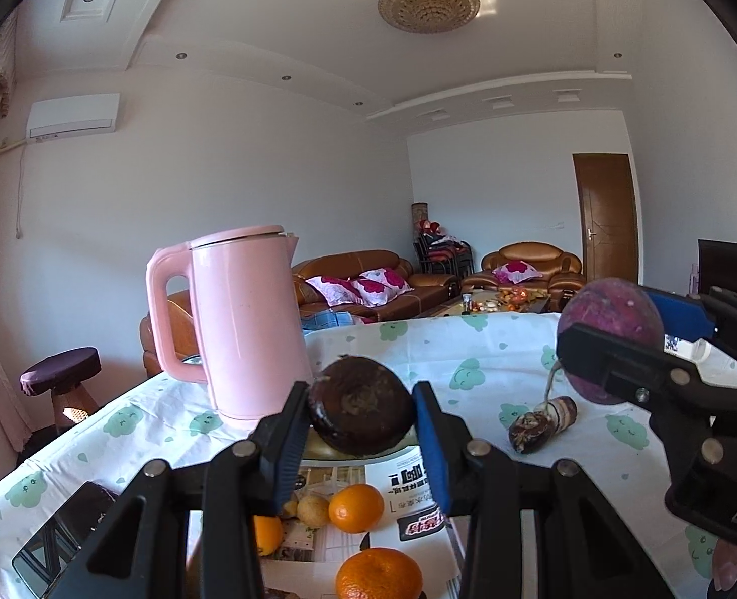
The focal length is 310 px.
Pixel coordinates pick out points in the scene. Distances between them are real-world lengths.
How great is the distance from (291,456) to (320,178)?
3.489 m

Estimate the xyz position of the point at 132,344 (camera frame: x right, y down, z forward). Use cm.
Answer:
(-172.8, 31.0, 175.7)

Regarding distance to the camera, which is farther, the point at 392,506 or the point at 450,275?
the point at 450,275

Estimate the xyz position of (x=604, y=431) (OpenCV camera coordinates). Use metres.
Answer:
(0.243, 0.131, 0.224)

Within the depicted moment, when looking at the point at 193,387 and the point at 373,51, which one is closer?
the point at 193,387

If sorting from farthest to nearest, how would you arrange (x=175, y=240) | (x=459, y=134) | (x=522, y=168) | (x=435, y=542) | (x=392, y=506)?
(x=459, y=134) > (x=522, y=168) > (x=175, y=240) > (x=392, y=506) > (x=435, y=542)

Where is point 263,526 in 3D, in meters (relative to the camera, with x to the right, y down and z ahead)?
(-0.066, 0.144, 0.149)

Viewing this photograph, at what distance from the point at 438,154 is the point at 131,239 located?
4262mm

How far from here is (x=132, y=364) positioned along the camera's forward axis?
1.743m

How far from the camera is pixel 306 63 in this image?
233.0 cm

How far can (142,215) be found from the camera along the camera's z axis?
5.905 feet

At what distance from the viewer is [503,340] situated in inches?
17.24

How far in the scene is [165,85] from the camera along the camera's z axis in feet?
5.619

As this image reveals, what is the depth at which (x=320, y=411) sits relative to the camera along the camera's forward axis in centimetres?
9.6

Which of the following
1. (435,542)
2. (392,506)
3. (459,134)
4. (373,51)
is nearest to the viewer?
(435,542)

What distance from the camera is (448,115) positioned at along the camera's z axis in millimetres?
3765

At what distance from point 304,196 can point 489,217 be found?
2.628m

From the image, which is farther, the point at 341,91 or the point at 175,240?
the point at 341,91

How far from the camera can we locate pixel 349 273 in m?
3.119

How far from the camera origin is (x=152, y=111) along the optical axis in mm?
1697

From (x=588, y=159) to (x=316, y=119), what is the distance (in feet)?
11.884

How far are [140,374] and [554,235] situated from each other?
484.7 cm

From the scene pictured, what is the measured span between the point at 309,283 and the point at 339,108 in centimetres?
244.4
